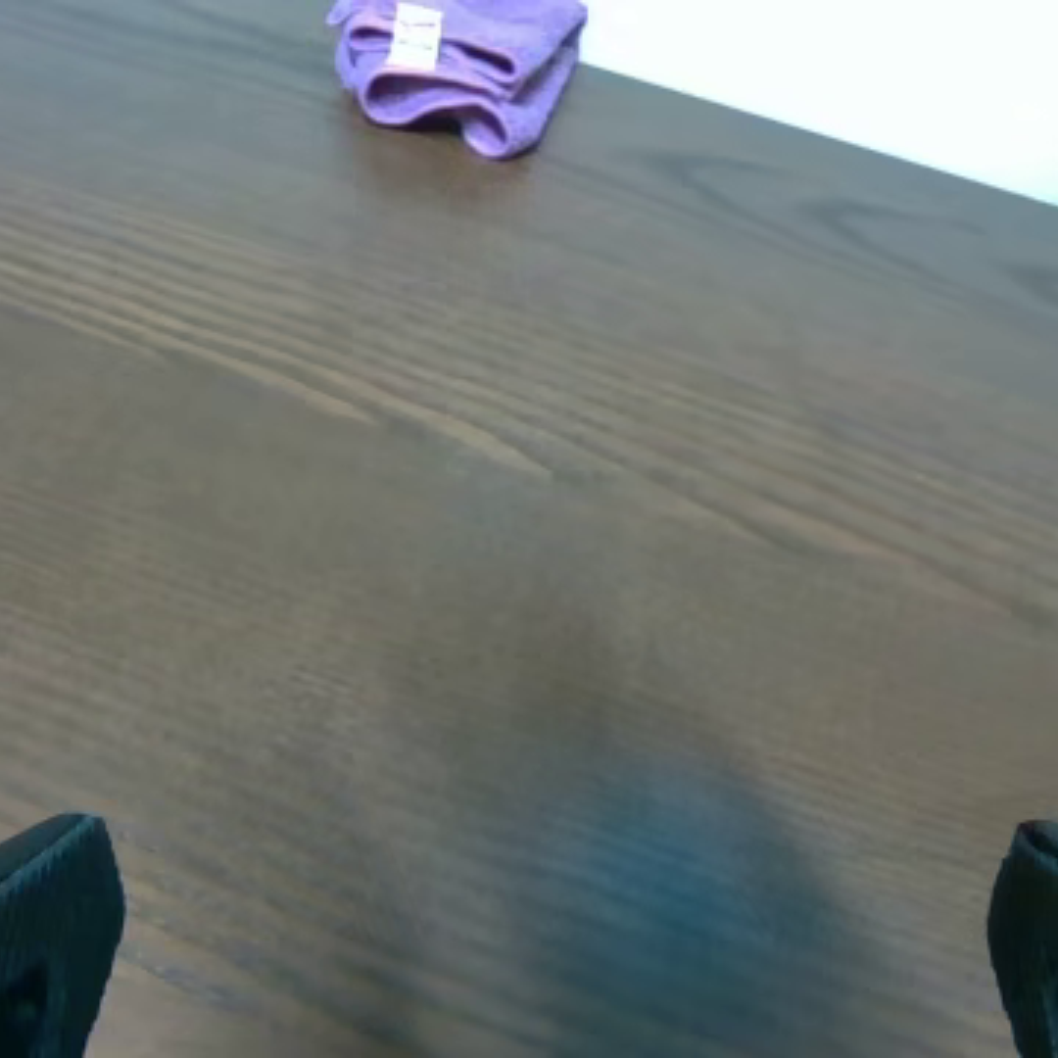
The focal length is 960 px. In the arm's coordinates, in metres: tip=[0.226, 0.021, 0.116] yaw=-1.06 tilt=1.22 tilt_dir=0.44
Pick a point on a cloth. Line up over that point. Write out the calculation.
Cloth: pixel (492, 86)
Where the gripper would land: below the picture
Gap right in the picture ≈ -0.012 m
Gap up in the picture ≈ 0.409 m
Picture right, in the arm's axes = (cos(yaw), sin(yaw)) = (cos(-1.06), sin(-1.06)) = (0.489, -0.872)
Picture up, in the arm's axes = (-sin(yaw), cos(yaw)) = (0.872, 0.489)
Move = gap right × picture right + gap up × picture up = -0.012 × (0.489, -0.872) + 0.409 × (0.872, 0.489) = (0.351, 0.210) m
New position = tip + move = (0.226, 0.021) + (0.351, 0.210) = (0.577, 0.231) m
Length of the move = √(0.351² + 0.210²) = 0.409 m
Lined up before moving (within 0.02 m)? 0.409 ≥ 0.02, so no
